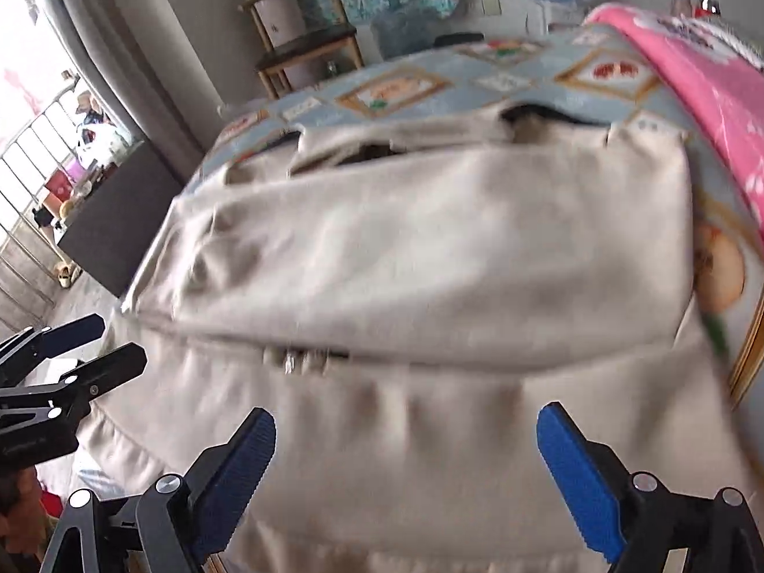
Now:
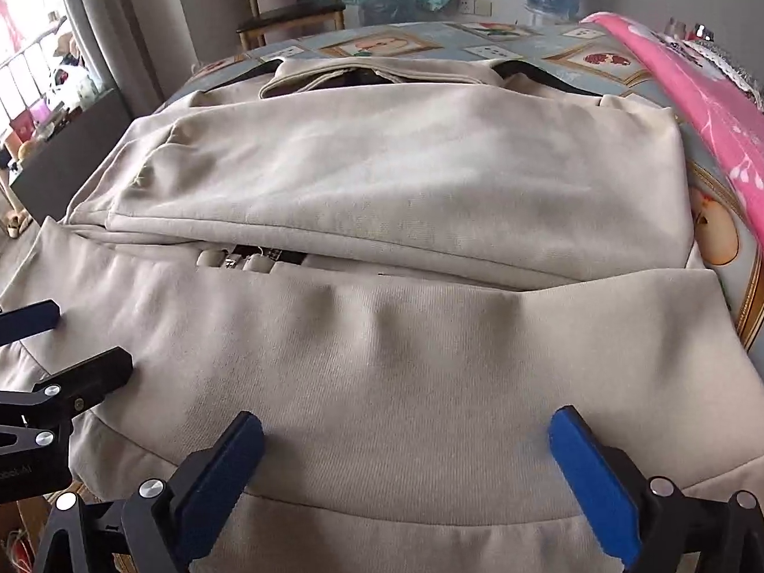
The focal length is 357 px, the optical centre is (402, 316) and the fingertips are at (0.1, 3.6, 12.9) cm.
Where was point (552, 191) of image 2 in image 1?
[554, 273]
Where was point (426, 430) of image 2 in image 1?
[445, 494]
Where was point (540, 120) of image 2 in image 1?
[547, 179]
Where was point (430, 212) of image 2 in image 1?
[445, 314]
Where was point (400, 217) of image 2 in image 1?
[421, 322]
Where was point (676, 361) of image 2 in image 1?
[658, 431]
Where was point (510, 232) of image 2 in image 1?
[513, 326]
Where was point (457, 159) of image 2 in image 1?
[469, 246]
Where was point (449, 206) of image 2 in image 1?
[461, 305]
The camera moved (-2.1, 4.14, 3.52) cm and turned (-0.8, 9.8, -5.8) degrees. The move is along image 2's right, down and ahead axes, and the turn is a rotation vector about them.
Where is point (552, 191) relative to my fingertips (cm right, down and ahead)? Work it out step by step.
In image 1: (554, 273)
Lens distortion: too large to triangulate
Estimated depth: about 15.3 cm
Right of the camera: about 7.2 cm
Down from the camera: about -6.0 cm
Offset = (right, down, depth) - fingertips = (7.2, -6.0, 15.3) - (0.1, 3.6, 12.9) = (7.1, -9.6, 2.4) cm
Between the fingers? no
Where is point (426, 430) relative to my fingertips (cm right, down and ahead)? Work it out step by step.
In image 1: (445, 494)
Lens distortion: noticeable, but triangulation still works here
Without the rotation = (445, 494) rotated by (0.8, -9.8, 5.8) degrees = (366, 488)
Shift in x = 366 - 426 = -60 px
Pixels from centre = 366 - 402 = -36 px
Depth = (focal length * move right - pixels from centre * move ahead) / shift = (357 * (-2.1) - (-36) * 3.52) / (-60) = (-749.7 - (-126.72)) / (-60) = -622.98 / (-60) = 10.4 cm
Right of the camera: about 0.7 cm
Down from the camera: about 3.5 cm
Offset = (right, down, depth) - fingertips = (0.7, 3.5, 10.4) - (0.1, 3.6, 12.9) = (0.6, -0.1, -2.5) cm
Between the fingers? yes
